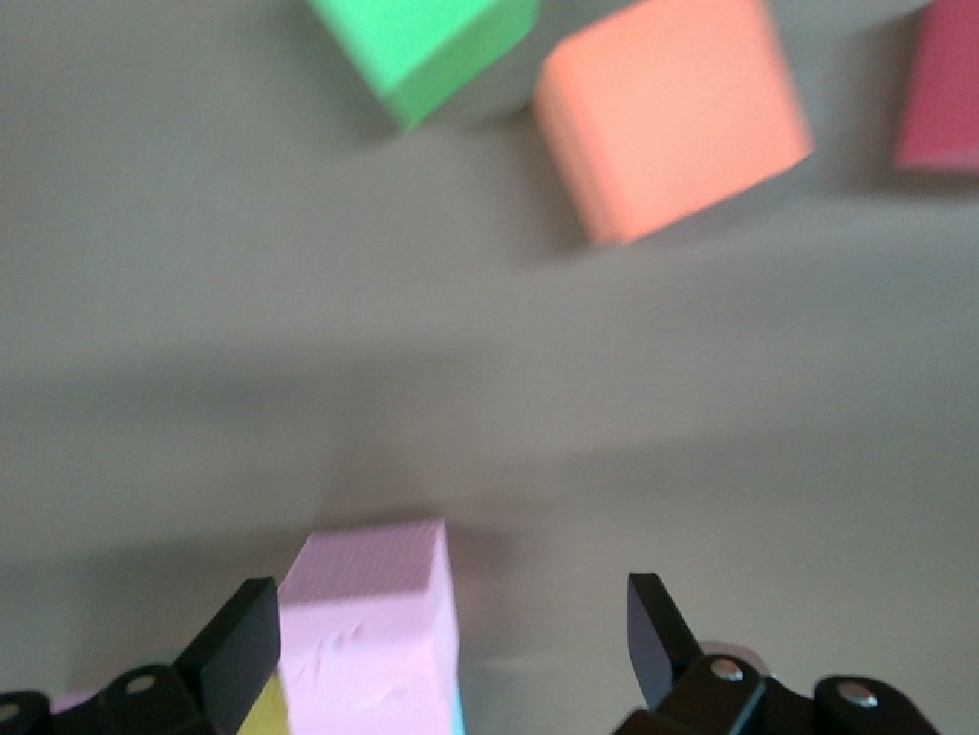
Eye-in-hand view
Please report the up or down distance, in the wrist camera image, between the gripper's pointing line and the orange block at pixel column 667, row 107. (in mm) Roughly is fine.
up by 136 millimetres
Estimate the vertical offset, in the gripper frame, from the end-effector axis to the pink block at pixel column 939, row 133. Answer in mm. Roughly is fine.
up by 140 millimetres
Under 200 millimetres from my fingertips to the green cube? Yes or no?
yes
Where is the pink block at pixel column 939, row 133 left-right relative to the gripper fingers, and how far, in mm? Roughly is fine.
right by 176 millimetres
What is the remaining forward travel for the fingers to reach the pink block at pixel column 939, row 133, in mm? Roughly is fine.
68 millimetres
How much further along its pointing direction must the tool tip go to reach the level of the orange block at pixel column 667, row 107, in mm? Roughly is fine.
29 millimetres
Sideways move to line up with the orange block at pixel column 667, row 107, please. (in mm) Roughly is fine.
right by 64 millimetres
